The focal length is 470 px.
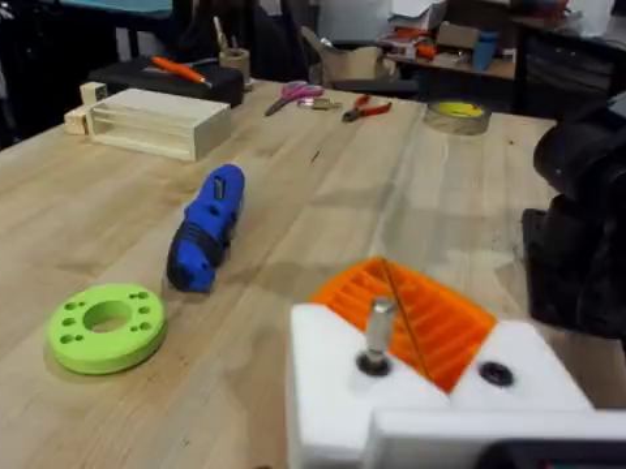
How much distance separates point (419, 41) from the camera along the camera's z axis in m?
2.09

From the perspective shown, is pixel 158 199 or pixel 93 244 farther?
pixel 158 199

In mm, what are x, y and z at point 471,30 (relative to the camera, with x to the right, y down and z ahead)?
(648, -842, 2038)

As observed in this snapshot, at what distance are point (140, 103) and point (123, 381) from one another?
0.49m

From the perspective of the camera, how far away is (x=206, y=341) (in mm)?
376

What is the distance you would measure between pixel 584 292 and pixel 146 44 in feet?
7.39

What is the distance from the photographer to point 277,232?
521 mm

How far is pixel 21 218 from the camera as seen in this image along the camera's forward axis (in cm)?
50.8

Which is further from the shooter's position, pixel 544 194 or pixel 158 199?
pixel 544 194

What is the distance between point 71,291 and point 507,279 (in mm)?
414

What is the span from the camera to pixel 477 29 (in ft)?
6.94

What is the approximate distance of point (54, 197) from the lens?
0.55 metres

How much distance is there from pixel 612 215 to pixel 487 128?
0.46 meters

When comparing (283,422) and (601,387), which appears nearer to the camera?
(283,422)

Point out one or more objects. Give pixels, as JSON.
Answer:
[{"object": "white holder", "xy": [331, 383]}, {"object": "metal screw", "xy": [377, 334]}]

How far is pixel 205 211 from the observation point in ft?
1.53

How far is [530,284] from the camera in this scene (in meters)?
0.46

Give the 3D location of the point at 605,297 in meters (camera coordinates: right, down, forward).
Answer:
(0.259, 0.056, 0.448)
